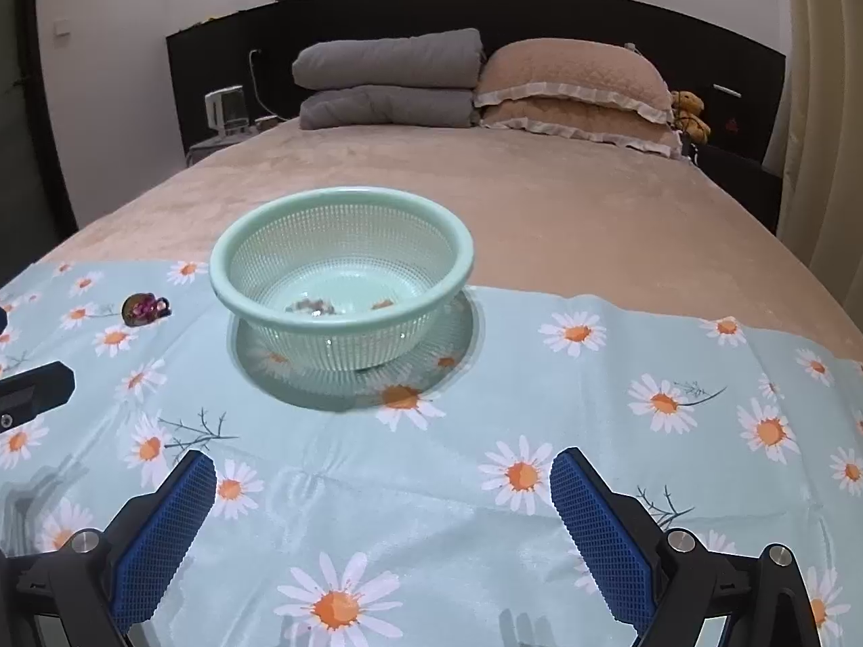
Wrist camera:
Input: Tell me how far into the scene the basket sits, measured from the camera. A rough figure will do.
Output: about 41 centimetres
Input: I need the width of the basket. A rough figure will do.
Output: about 18 centimetres
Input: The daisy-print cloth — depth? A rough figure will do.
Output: about 19 centimetres
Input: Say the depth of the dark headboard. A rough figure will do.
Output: about 130 centimetres
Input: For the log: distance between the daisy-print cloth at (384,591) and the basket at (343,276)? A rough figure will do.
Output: about 30 centimetres
